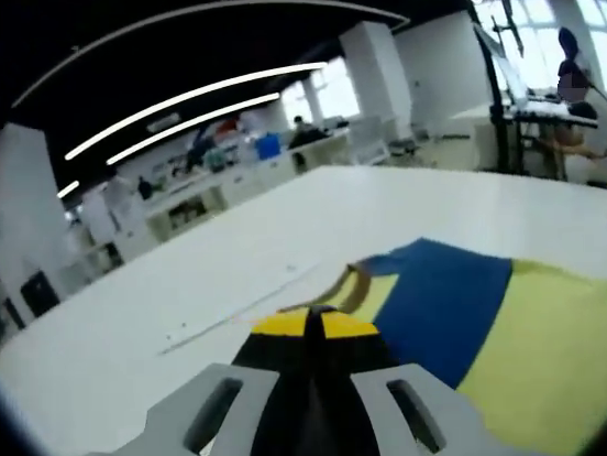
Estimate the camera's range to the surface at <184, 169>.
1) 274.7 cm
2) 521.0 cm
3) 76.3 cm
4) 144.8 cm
2
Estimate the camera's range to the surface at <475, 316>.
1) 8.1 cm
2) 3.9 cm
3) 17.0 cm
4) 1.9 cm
3
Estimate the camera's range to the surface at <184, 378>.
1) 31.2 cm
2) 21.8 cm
2
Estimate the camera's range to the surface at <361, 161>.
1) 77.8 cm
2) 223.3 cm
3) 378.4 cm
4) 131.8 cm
2
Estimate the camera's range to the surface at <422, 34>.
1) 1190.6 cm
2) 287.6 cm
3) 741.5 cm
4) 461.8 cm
2
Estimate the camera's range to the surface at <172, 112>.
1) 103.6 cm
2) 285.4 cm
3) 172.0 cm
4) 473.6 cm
4
